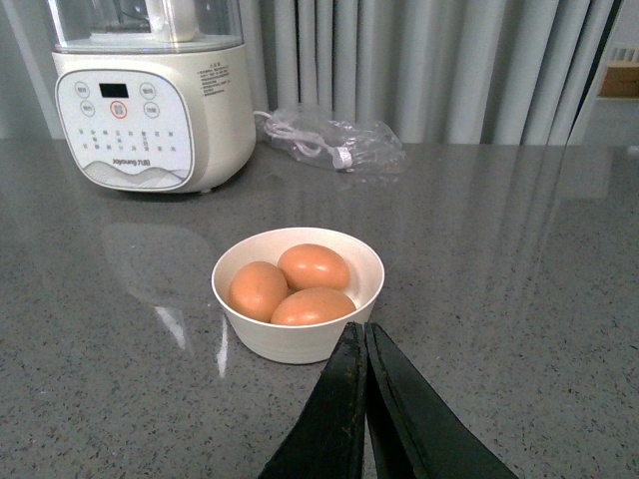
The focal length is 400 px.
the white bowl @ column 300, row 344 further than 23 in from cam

nope

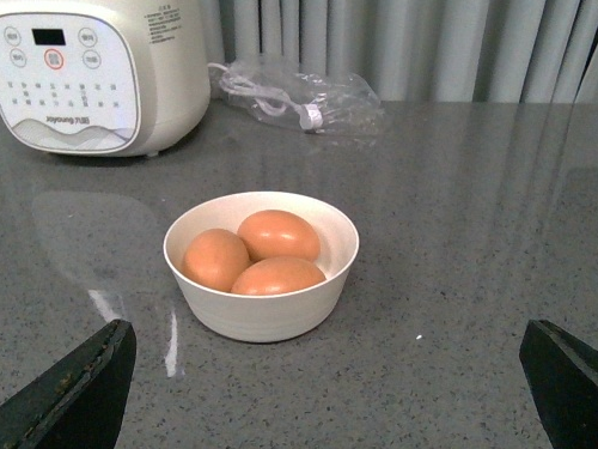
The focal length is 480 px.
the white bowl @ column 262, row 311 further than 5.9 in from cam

yep

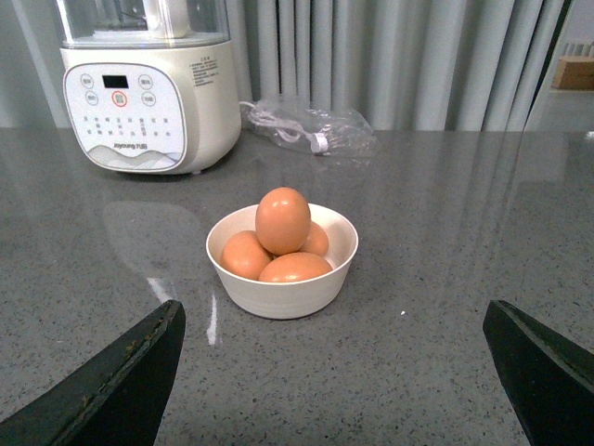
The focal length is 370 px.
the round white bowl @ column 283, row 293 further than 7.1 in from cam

yep

